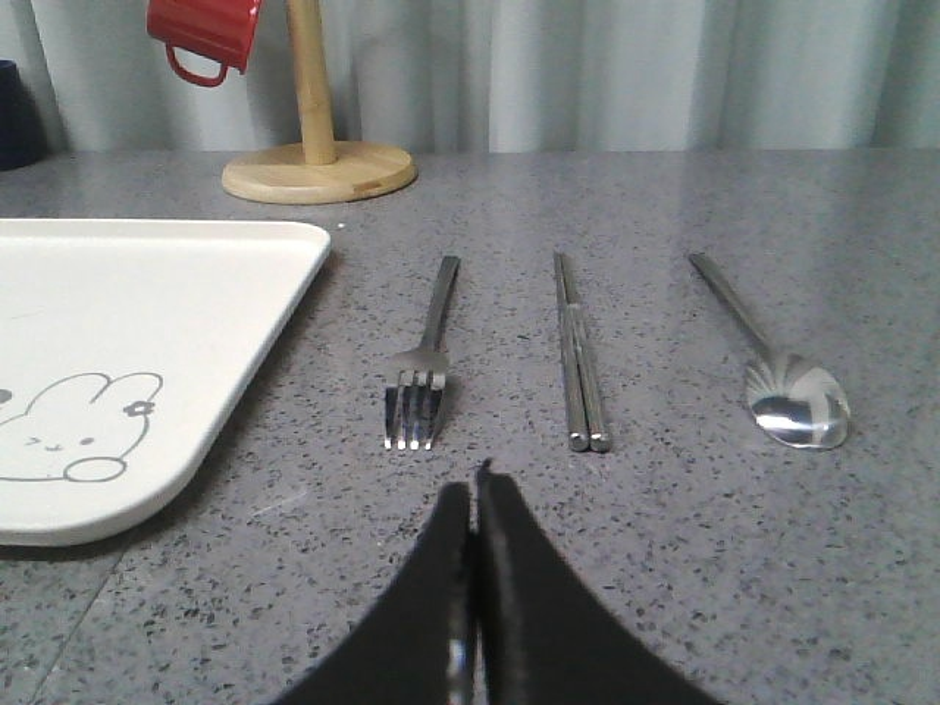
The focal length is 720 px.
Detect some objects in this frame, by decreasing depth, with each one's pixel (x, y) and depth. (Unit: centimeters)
- wooden mug stand: [316, 169], 55.4 cm
- white tray: [127, 347], 32.9 cm
- fork with black handle: [416, 379], 28.4 cm
- metal chopsticks: [583, 407], 28.4 cm

